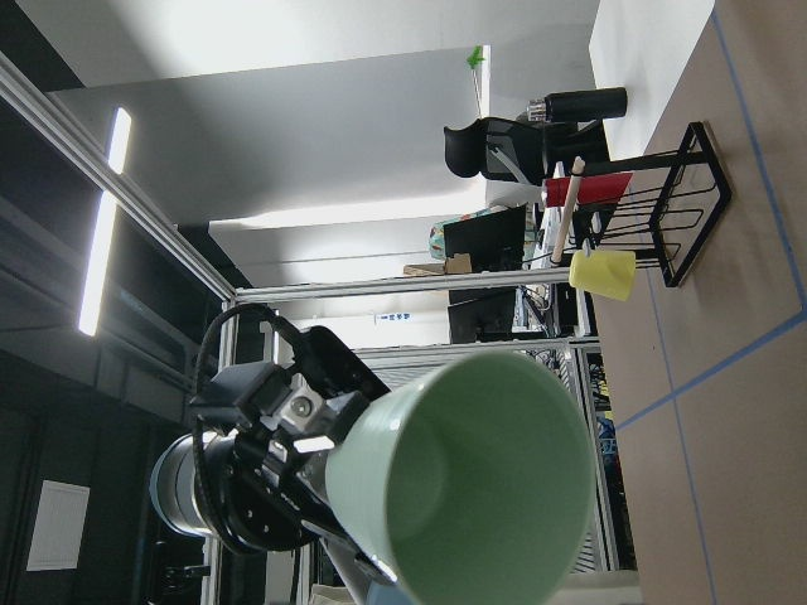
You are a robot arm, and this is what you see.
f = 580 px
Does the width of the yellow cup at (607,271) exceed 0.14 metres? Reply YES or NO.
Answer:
NO
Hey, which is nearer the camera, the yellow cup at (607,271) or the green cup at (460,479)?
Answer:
green cup
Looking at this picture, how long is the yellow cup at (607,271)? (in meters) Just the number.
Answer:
0.091
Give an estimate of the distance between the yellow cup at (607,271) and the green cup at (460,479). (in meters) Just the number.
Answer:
0.646
